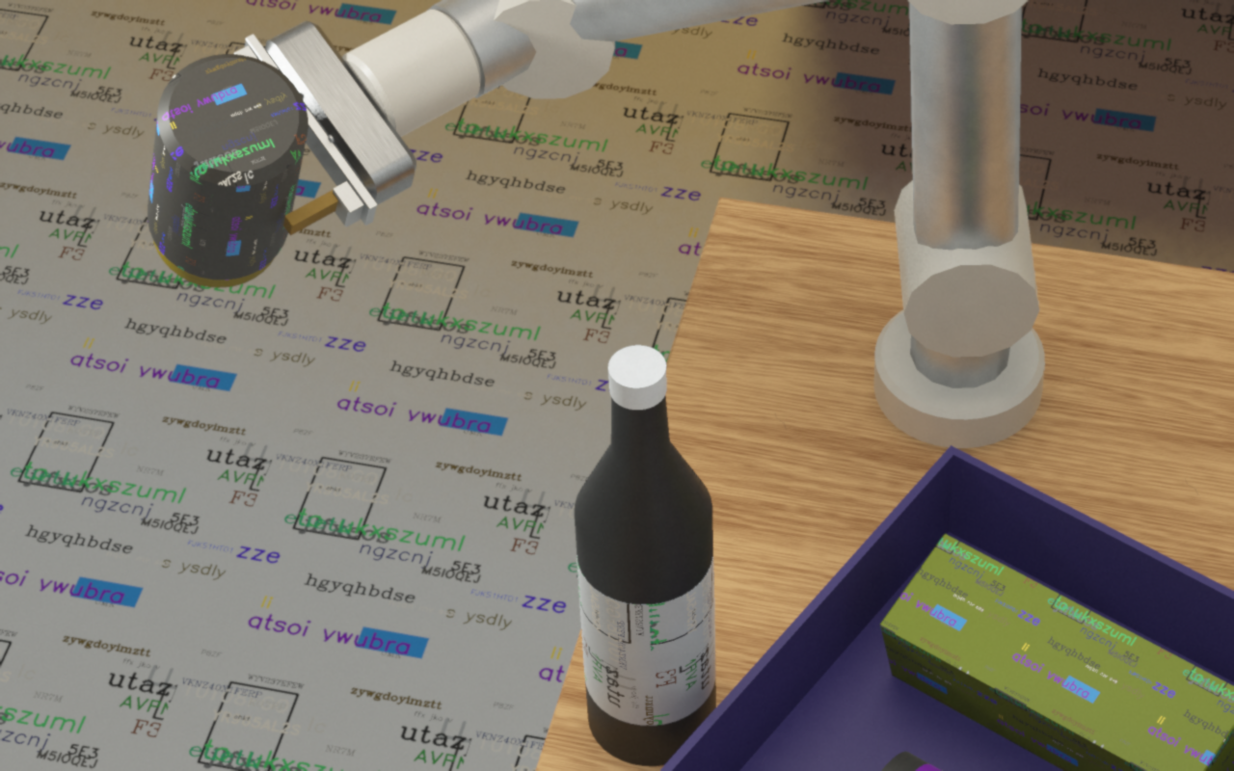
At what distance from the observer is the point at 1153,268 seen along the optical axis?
7.070 feet

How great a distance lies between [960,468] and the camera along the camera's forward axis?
195.6cm

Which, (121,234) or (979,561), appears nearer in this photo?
(979,561)

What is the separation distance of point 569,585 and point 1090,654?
1249mm

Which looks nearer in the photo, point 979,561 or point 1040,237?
point 979,561

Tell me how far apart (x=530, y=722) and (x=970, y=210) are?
1136 millimetres

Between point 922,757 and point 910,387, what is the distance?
263 mm

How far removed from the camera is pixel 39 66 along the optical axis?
357.2 centimetres

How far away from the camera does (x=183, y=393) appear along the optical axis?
3.235 meters

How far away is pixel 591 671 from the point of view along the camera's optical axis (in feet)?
6.105

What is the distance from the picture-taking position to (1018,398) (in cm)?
203.6

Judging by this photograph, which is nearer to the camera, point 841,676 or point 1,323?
point 841,676

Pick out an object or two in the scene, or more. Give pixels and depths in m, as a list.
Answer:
- jar [225, 169]: 1.851 m

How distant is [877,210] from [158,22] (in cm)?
84.3

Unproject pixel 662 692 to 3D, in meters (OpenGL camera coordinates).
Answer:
(0.026, -0.174, -1.845)

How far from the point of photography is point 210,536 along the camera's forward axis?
3109mm

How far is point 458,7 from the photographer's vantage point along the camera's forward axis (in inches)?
77.80

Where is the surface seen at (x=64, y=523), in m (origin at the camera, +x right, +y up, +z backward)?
(-0.529, -0.132, -3.126)
